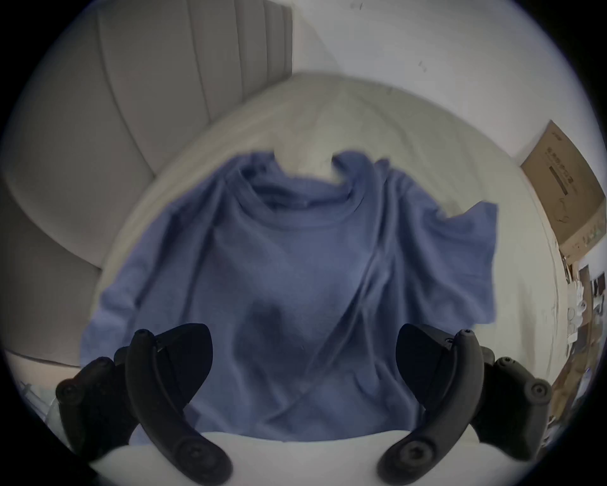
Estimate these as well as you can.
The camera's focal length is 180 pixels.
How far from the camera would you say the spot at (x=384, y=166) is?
201 mm
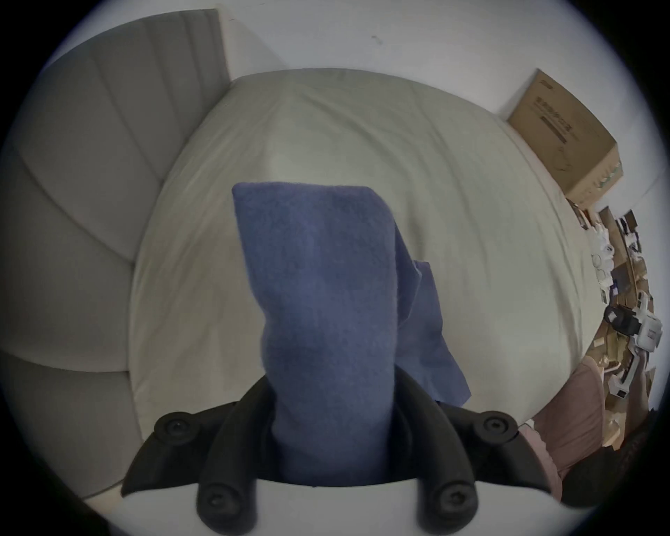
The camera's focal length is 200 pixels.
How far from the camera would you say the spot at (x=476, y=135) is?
416 mm
